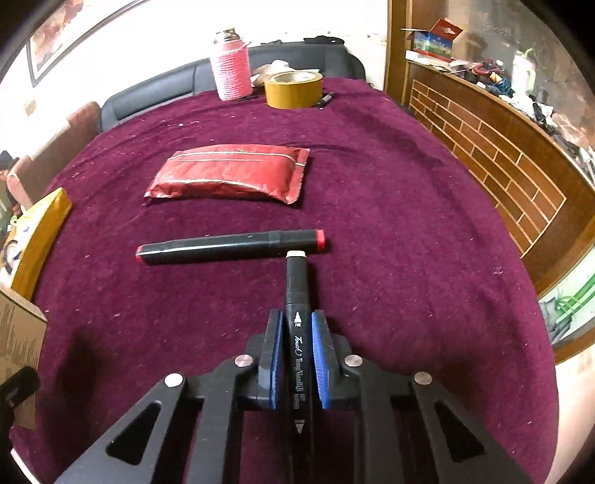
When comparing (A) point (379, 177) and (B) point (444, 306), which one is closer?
(B) point (444, 306)

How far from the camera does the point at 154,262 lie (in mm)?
155

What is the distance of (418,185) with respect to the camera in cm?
19.9

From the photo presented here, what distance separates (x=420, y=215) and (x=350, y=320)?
116mm

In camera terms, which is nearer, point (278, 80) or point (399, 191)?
point (399, 191)

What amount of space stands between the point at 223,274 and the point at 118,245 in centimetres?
13.0

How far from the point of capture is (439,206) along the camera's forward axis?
0.18m

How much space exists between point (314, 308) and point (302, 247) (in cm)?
4.1

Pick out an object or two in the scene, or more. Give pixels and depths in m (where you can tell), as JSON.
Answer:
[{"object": "pink-wrapped flask", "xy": [231, 71], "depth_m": 0.341}, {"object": "red foil pouch", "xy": [231, 173], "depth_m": 0.187}, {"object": "small pen", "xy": [326, 99], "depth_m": 0.336}, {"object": "black art marker", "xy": [296, 335], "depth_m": 0.110}, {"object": "wooden counter", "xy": [483, 149]}]

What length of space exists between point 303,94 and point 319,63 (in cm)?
117.6

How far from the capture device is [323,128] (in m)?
0.28

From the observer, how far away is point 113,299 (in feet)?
0.47

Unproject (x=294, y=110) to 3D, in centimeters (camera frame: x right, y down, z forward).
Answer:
(0.1, -24.8, 32.9)

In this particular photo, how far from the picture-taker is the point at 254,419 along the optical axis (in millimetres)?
98

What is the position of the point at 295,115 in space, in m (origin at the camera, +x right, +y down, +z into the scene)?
(0.001, -0.226, 0.315)

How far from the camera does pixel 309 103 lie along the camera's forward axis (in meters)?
0.33

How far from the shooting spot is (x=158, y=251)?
0.493 ft

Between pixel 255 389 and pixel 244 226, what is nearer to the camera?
pixel 255 389
